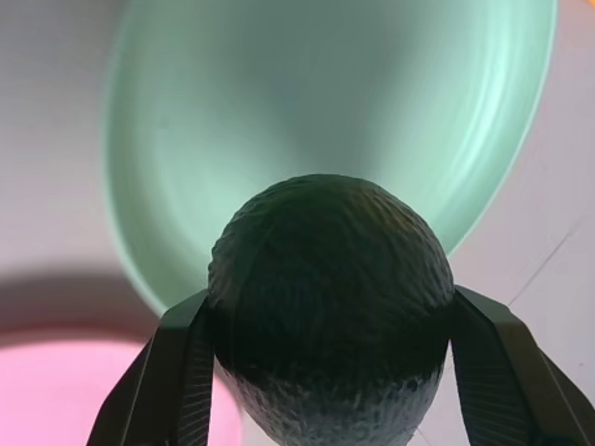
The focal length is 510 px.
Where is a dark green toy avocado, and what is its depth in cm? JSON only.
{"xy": [330, 280], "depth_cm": 9.5}
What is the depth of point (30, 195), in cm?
15.8
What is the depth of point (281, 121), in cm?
18.4
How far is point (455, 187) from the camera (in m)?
0.25
